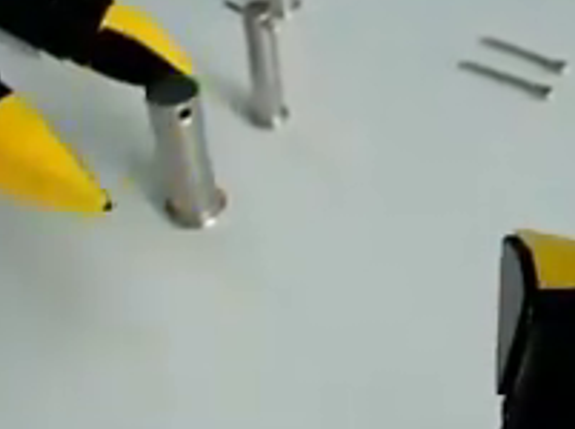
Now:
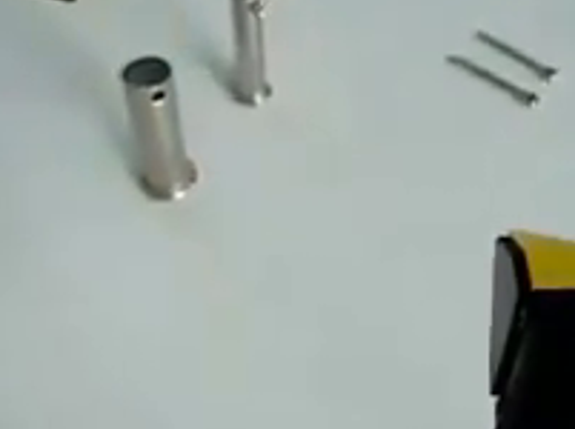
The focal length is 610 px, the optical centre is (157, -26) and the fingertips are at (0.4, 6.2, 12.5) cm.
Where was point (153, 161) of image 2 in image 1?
[178, 185]
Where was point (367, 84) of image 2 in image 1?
[381, 97]
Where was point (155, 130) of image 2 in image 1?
[181, 151]
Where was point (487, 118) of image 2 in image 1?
[501, 116]
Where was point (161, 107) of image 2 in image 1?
[187, 126]
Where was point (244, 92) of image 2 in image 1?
[262, 116]
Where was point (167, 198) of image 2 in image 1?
[195, 226]
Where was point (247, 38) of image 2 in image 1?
[262, 61]
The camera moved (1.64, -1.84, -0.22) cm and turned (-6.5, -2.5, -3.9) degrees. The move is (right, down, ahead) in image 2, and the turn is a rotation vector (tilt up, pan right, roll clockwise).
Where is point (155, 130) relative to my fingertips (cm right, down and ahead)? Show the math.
Same point in image 1: (181, 151)
Lens distortion: small
With the camera's turn undone = (181, 151) rotated by (6.5, 2.5, 3.9) degrees = (197, 80)
Disparity in y = 80 - 130 = -50 px
Pixels from centre = 80 - (-26) = 106 px
Depth = (focal length · move down - pixels from centre · move ahead) / disparity = (610 · (-1.84) - 106 · (-0.22)) / (-50) = (-1122.4 - (-23.32)) / (-50) = -1099.08 / (-50) = 22.0 cm
Right of the camera ≈ -0.1 cm
Down from the camera ≈ 5.8 cm
From the fingertips = (right, down, depth) - fingertips = (-0.1, 5.8, 22.0) - (0.4, 6.2, 12.5) = (-0.5, -0.4, 9.5) cm
Between the fingers? no
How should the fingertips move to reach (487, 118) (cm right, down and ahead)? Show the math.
Same point in image 1: (501, 116)
Lens distortion: too large to triangulate
Depth ≈ 25.1 cm
Right of the camera ≈ 15.5 cm
Down from the camera ≈ 6.8 cm
From the fingertips = (right, down, depth) - fingertips = (15.5, 6.8, 25.1) - (0.4, 6.2, 12.5) = (15.1, 0.6, 12.6) cm
Between the fingers? no
